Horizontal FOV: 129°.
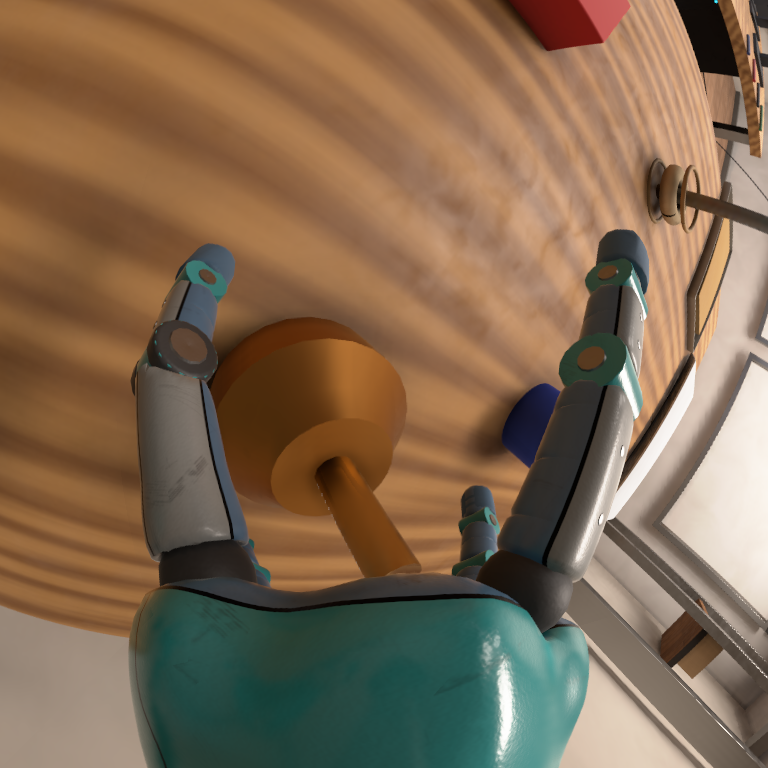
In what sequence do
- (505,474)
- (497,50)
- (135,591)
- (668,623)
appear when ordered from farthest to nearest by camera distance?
(668,623) → (505,474) → (135,591) → (497,50)

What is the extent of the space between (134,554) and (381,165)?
1.003 ft

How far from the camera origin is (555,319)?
274 mm

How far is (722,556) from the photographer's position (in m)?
1.448

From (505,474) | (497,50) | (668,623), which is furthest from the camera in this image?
(668,623)

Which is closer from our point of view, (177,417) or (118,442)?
(177,417)

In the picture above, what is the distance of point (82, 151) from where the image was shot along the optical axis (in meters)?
0.080

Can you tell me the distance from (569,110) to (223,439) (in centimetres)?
31.9

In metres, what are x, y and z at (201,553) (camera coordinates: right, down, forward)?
(-0.026, 0.024, 0.039)

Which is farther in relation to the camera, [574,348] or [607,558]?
[607,558]

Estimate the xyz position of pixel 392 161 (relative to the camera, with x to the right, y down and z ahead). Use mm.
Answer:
(4, -115, 151)

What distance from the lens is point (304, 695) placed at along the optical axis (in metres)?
0.021

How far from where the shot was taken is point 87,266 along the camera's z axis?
0.350 ft

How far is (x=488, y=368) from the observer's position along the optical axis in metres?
0.260

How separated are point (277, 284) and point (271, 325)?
0.82 inches

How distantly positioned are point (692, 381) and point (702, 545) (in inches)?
89.33

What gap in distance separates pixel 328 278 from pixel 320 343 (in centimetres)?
4.2

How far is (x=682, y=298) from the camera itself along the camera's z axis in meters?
0.451

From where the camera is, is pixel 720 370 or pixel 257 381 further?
pixel 720 370

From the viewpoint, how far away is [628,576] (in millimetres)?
2036

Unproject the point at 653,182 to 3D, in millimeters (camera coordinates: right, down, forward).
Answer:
(314, -235, 261)

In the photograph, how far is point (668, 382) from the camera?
2.049ft

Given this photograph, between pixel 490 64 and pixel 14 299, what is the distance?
0.954 ft
